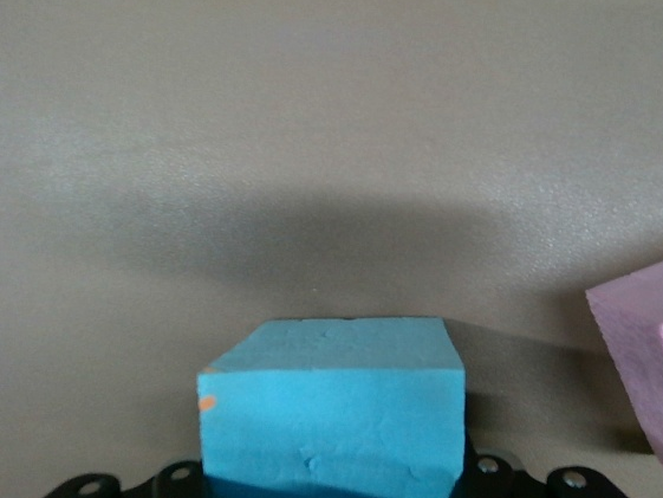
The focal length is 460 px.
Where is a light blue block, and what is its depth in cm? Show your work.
Location: (332, 419)
Edges: (201, 426), (463, 426)
Size in pixels = 463 - 201 = 262 px
Actual size ≈ 6.0 cm
Depth = focal length · actual size / size in pixels = 460 · 6.0 / 262 = 10.5 cm
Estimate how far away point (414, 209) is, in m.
0.16
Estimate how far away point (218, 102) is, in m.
0.17
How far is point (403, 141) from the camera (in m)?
0.16
